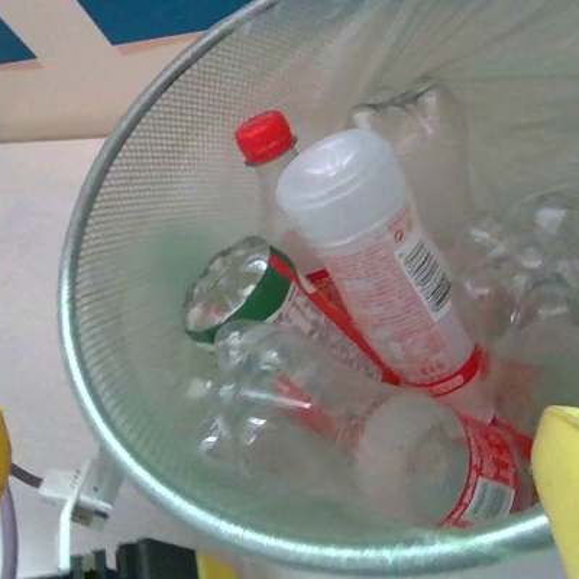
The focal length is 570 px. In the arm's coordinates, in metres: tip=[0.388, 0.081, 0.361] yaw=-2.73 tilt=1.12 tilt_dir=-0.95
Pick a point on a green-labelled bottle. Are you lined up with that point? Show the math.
Green-labelled bottle: pixel (238, 297)
Going straight down, the gripper lands at: (379, 509)
Gap right in the image ≈ -0.067 m
Gap up in the image ≈ 0.100 m
Image right, in the arm's axes = (cos(yaw), sin(yaw)) = (cos(-2.73), sin(-2.73)) = (-0.916, -0.400)
Image up, in the arm's axes = (-sin(yaw), cos(yaw)) = (0.400, -0.916)
Move = gap right × image right + gap up × image up = -0.067 × (-0.916, -0.400) + 0.100 × (0.400, -0.916) = (0.101, -0.065) m
Target = tip + move = (0.388, 0.081) + (0.101, -0.065) = (0.489, 0.016) m
Length of the move = √(0.101² + (-0.065)²) = 0.120 m
Lined up (within 0.02 m)? 0.120 ≥ 0.02, so no
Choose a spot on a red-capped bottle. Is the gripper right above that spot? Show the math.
Red-capped bottle: pixel (267, 138)
Going straight down, the gripper lands at: (379, 509)
Gap right in the image ≈ -0.049 m
Gap up in the image ≈ 0.187 m
Image right, in the arm's axes = (cos(yaw), sin(yaw)) = (cos(-2.73), sin(-2.73)) = (-0.916, -0.400)
Image up, in the arm's axes = (-sin(yaw), cos(yaw)) = (0.400, -0.916)
Move = gap right × image right + gap up × image up = -0.049 × (-0.916, -0.400) + 0.187 × (0.400, -0.916) = (0.120, -0.152) m
Target = tip + move = (0.388, 0.081) + (0.120, -0.152) = (0.508, -0.071) m
Length of the move = √(0.120² + (-0.152)²) = 0.194 m
Lined up (within 0.02 m)? 0.194 ≥ 0.02, so no
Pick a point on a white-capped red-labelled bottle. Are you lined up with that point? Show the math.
White-capped red-labelled bottle: pixel (375, 246)
Going straight down, the gripper lands at: (379, 509)
Gap right in the image ≈ 0.000 m
Gap up in the image ≈ 0.109 m
Image right, in the arm's axes = (cos(yaw), sin(yaw)) = (cos(-2.73), sin(-2.73)) = (-0.916, -0.400)
Image up, in the arm's axes = (-sin(yaw), cos(yaw)) = (0.400, -0.916)
Move = gap right × image right + gap up × image up = 0.000 × (-0.916, -0.400) + 0.109 × (0.400, -0.916) = (0.044, -0.100) m
Target = tip + move = (0.388, 0.081) + (0.044, -0.100) = (0.432, -0.019) m
Length of the move = √(0.044² + (-0.100)²) = 0.109 m
Lined up (within 0.02 m)? 0.109 ≥ 0.02, so no
